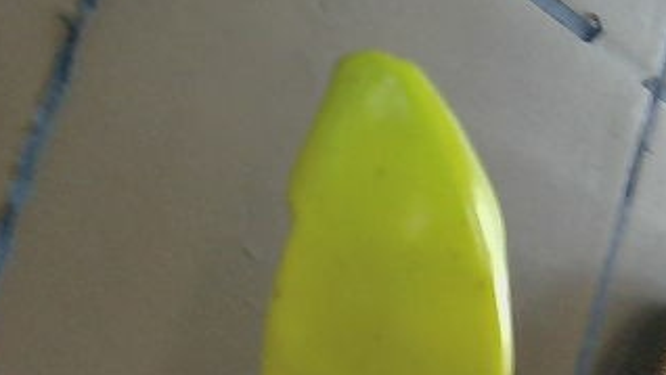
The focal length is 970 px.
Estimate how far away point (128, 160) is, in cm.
34.3
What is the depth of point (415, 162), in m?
0.150
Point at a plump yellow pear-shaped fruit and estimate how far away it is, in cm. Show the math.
Position in the image: (386, 344)
Endpoints: (273, 300), (507, 300)
Size in the image = 507 − 273 = 234 px
Real size ≈ 3.4 cm
Distance from the camera = focal length × real size / size in the image = 970 × 3.4 / 234 = 14.1 cm
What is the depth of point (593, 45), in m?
0.549
